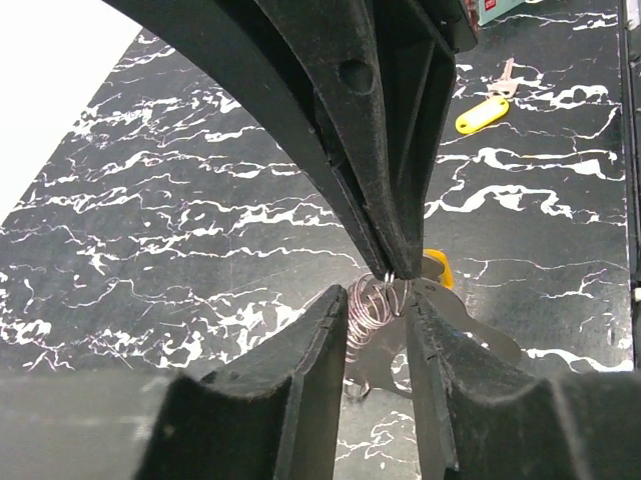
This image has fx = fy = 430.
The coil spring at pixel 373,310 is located 0.9 cm from the end effector's fingertips.
